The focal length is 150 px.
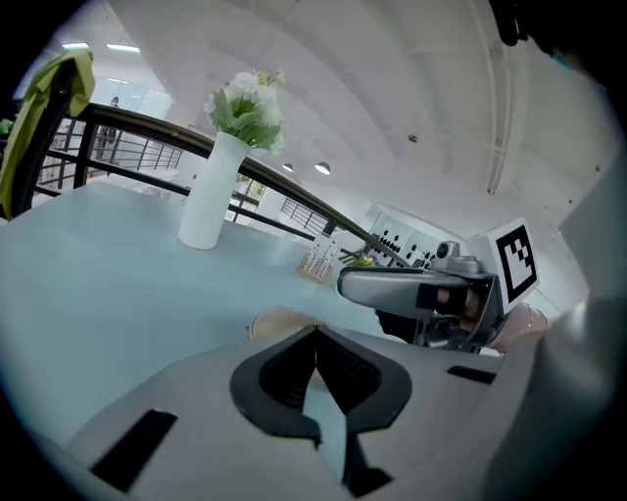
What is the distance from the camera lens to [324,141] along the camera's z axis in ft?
12.355

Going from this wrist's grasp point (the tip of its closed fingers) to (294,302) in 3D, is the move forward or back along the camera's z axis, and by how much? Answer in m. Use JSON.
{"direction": "forward", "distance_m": 0.185}

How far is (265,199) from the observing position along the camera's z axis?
5.775 m

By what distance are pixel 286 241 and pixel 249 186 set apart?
5789 millimetres

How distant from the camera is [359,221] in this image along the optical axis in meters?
4.682

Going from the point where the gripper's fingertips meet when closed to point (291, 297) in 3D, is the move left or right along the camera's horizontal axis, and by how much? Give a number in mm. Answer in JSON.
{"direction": "left", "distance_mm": 53}

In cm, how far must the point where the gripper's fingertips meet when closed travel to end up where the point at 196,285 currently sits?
20.8

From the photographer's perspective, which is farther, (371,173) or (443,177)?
(371,173)

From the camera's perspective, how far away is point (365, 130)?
2.873 metres

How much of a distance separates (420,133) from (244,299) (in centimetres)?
386.6

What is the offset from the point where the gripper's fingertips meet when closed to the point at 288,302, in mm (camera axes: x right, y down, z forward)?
(-56, 50, 175)

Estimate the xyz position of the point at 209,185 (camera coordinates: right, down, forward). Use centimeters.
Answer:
(-19.7, -12.6, 23.6)

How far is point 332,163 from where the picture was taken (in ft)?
14.801

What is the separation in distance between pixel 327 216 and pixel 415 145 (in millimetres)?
3433

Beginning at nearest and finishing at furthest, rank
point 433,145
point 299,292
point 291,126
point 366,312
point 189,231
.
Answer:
point 189,231 < point 299,292 < point 366,312 < point 433,145 < point 291,126

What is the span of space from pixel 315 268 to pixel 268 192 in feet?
19.958

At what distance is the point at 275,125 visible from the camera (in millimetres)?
218

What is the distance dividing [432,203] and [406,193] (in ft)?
2.430

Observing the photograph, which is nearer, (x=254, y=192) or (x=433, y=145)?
(x=433, y=145)

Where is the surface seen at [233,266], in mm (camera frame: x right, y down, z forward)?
(-169, 33, 295)

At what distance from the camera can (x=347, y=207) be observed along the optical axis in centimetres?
484.6

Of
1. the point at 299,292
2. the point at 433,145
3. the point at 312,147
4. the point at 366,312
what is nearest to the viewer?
the point at 299,292

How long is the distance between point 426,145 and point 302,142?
3491 mm

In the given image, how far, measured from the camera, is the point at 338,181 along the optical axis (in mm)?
4726

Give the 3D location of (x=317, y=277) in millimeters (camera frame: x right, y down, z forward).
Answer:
(17, 84, 465)

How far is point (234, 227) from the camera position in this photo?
497mm
